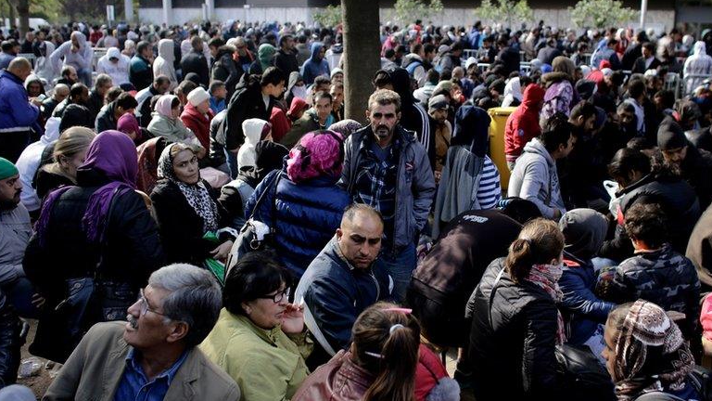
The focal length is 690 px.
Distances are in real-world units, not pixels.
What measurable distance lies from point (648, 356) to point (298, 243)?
7.78 ft

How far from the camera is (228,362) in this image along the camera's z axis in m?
2.90

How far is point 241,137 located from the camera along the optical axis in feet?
24.4

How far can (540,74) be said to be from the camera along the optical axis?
34.7 feet

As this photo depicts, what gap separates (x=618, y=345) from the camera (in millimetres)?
2782

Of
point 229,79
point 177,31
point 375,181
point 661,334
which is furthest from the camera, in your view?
point 177,31

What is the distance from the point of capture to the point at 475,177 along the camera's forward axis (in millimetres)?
6301

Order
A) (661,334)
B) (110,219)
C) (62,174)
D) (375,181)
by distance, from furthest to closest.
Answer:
(375,181) → (62,174) → (110,219) → (661,334)

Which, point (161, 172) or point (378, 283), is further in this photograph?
point (161, 172)

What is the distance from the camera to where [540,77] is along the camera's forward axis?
10.3m

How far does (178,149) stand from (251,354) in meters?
2.05

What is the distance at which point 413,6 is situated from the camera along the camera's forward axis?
33.6 metres

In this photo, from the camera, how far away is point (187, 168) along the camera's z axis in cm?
455

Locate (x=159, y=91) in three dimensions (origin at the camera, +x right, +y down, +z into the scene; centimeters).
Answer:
(-253, -141, 898)

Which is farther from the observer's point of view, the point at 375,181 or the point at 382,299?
the point at 375,181

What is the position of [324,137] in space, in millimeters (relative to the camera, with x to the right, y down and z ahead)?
(-202, -397, 4397)

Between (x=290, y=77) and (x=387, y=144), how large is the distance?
21.0ft

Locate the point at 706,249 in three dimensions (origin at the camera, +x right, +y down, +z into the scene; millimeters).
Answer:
(2283, 317, 4474)

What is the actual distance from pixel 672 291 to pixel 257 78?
16.9 ft

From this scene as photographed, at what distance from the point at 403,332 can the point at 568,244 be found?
85.7 inches

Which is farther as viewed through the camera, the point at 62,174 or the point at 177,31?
the point at 177,31

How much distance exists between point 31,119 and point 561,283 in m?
6.51

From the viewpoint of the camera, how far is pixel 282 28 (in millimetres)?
29353
